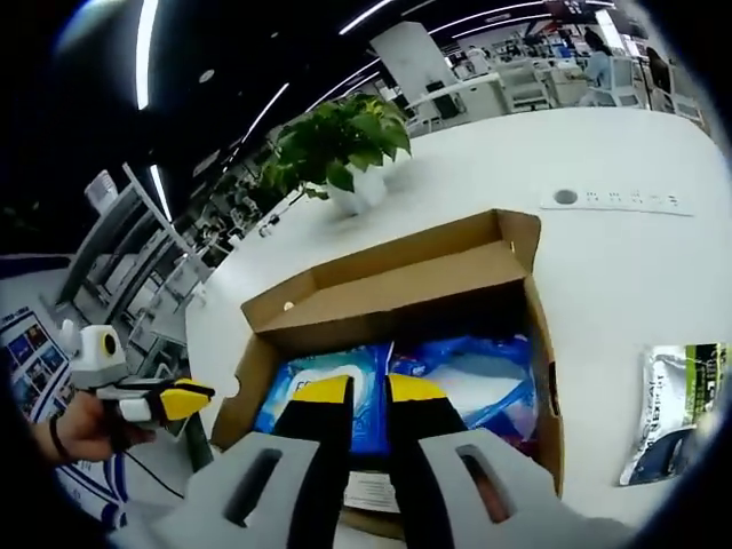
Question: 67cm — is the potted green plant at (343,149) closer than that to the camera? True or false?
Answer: true

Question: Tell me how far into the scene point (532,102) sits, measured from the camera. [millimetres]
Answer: About 1697mm from the camera.

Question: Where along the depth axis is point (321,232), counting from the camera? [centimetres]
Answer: I'd estimate 64.8cm.

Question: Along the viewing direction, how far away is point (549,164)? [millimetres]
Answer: The depth is 322mm.

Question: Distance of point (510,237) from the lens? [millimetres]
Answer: Estimated at 205mm.

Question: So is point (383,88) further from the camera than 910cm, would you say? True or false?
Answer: false

